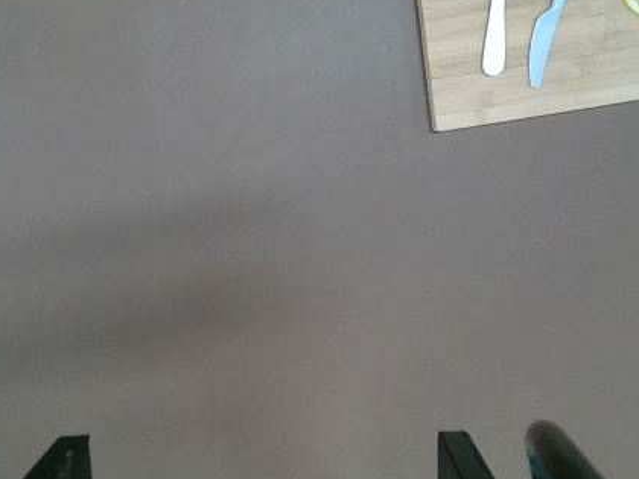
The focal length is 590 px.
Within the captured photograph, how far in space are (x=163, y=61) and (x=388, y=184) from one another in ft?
0.89

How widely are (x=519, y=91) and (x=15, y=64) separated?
526 mm

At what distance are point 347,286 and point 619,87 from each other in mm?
366

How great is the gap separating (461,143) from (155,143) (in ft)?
1.08

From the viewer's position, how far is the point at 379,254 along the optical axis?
2.175 feet

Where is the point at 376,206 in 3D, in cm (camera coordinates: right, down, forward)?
(6.2, -3.7, 65.1)

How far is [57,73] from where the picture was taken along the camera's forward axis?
59.4 cm

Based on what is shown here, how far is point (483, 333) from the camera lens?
0.69 metres

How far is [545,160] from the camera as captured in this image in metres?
0.66

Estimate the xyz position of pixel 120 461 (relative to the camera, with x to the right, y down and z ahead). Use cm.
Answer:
(-23.4, 26.1, 68.8)

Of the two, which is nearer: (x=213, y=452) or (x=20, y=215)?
(x=20, y=215)

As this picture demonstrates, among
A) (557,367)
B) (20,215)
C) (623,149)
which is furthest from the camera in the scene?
(557,367)

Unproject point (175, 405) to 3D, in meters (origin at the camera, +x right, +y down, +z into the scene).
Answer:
(-0.166, 0.192, 0.679)

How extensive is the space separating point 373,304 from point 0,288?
413mm

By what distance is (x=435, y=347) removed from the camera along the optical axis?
692 millimetres

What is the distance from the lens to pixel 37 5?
0.58 m

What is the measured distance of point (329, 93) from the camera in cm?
62.2

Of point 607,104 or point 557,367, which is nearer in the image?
point 607,104

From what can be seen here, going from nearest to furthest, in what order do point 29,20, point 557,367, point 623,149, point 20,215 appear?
point 29,20 → point 20,215 → point 623,149 → point 557,367

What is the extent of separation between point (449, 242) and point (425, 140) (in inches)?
4.65

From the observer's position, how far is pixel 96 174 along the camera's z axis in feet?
2.03

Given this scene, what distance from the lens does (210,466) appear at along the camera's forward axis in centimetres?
69.9

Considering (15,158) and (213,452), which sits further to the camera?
(213,452)
